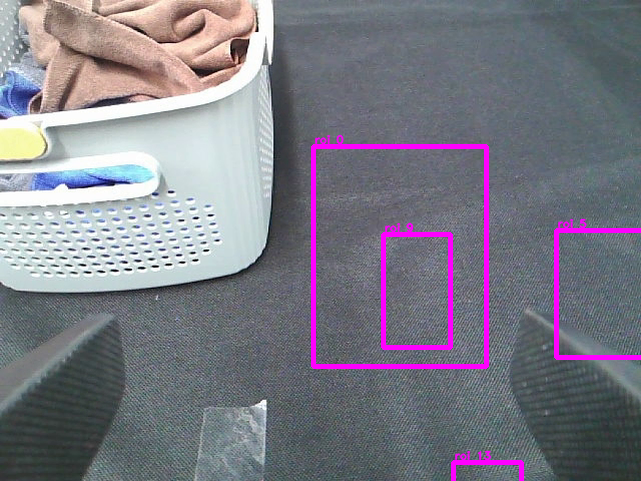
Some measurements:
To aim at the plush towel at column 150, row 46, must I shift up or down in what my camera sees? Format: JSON {"value": "up"}
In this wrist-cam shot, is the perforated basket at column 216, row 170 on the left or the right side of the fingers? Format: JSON {"value": "left"}
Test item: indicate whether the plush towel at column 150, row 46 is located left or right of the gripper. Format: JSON {"value": "left"}
